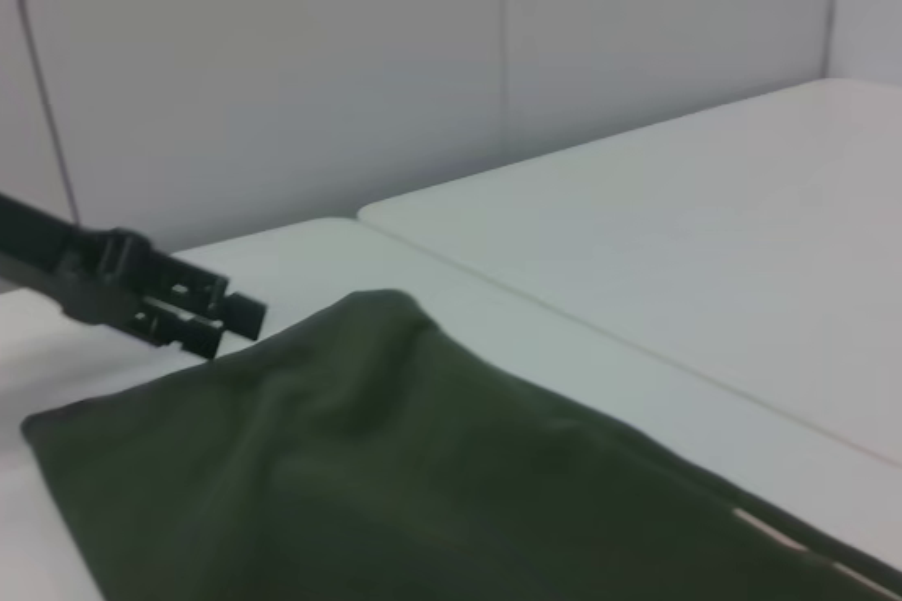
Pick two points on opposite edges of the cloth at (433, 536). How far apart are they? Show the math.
Actual span ≈ 30.0 cm
Opposite edges: (74, 536), (824, 536)
Span in the image = 824 − 74 = 750 px
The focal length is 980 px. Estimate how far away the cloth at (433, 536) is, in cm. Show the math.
Distance from the camera = focal length × actual span ÷ span in the image = 980 × 30.0 ÷ 750 = 39.2 cm
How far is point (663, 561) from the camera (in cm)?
36.5
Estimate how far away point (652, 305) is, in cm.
58.2
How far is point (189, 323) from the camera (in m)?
0.54
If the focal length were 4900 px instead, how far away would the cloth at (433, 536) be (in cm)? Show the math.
Distance from the camera = focal length × actual span ÷ span in the image = 4900 × 30.0 ÷ 750 = 196.0 cm
